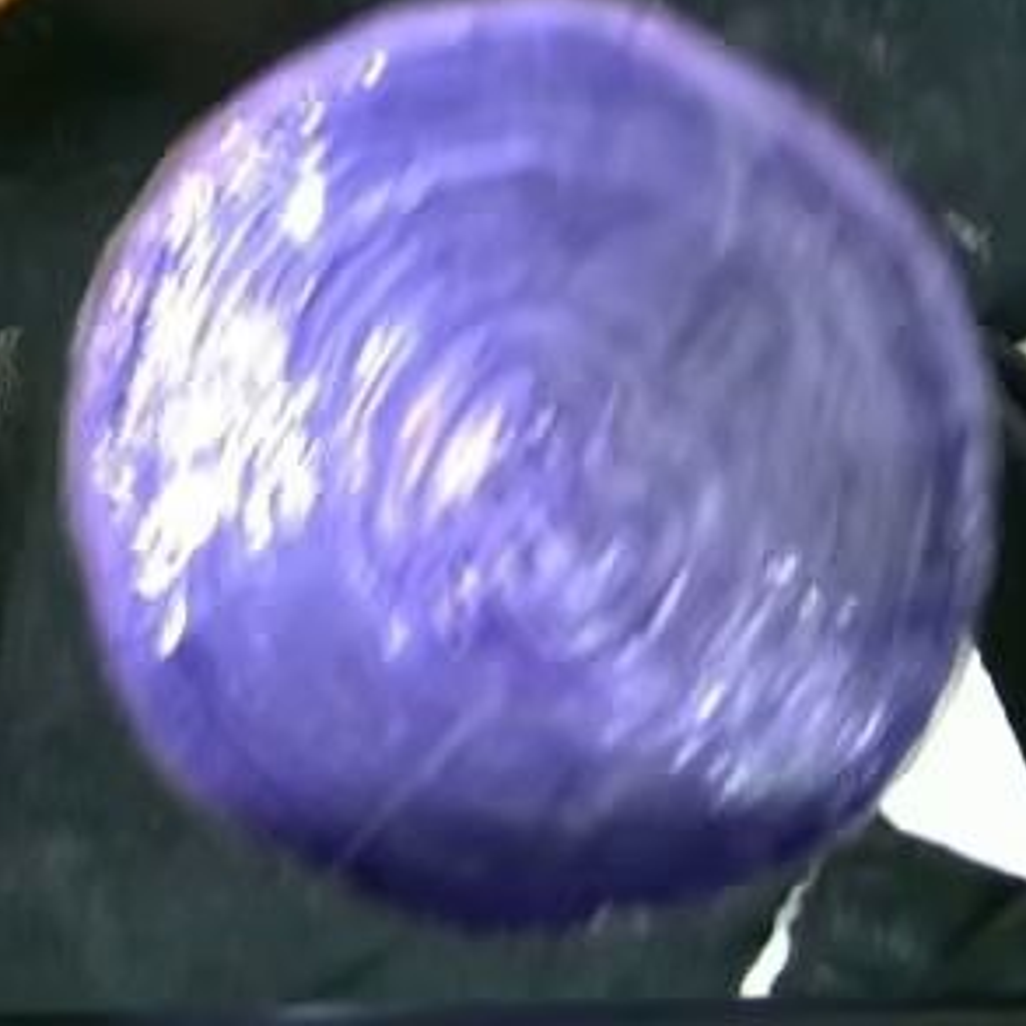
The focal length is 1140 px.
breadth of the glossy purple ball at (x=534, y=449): 6.0 centimeters
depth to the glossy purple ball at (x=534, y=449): 7.0 centimeters
